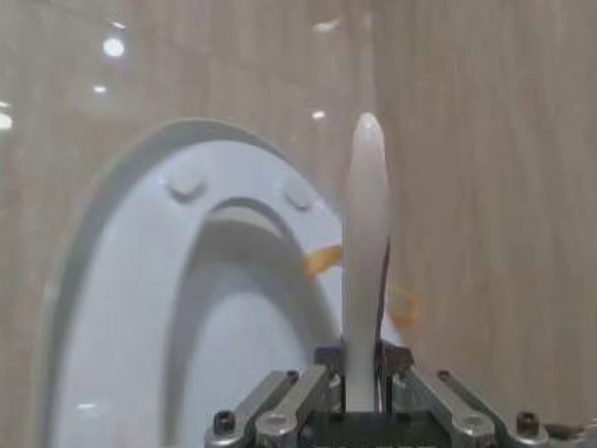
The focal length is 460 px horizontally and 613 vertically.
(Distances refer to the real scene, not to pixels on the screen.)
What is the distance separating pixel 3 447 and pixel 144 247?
33.8 cm

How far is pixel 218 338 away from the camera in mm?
509

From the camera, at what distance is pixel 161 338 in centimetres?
41.0

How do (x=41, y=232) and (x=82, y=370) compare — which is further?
(x=41, y=232)

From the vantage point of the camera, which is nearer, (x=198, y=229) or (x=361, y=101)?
(x=198, y=229)

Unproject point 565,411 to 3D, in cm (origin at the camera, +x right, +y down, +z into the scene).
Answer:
(41.5, 21.9, 66.3)

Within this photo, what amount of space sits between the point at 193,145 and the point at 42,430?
25.0 cm

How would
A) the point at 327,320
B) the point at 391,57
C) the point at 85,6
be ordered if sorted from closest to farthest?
the point at 327,320
the point at 85,6
the point at 391,57

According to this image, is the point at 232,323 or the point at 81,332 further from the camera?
the point at 232,323

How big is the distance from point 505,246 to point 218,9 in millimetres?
653

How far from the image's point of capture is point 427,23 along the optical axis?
982mm

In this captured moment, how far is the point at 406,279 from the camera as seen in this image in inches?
39.15

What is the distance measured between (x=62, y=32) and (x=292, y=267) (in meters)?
0.507

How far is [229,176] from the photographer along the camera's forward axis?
51.4cm

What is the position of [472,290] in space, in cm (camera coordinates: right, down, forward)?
(33.1, 9.7, 83.4)

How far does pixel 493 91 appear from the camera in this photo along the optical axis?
81.6 cm

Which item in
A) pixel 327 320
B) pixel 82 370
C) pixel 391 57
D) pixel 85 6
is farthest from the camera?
pixel 391 57

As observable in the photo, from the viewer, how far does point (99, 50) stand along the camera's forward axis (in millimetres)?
788

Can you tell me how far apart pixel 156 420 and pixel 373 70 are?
0.877 metres

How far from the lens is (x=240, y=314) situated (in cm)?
52.8

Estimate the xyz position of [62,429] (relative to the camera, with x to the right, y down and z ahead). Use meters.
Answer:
(-0.171, 0.112, 0.347)

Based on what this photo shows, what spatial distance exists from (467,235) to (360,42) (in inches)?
18.34

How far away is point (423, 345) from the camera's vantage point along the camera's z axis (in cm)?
94.0
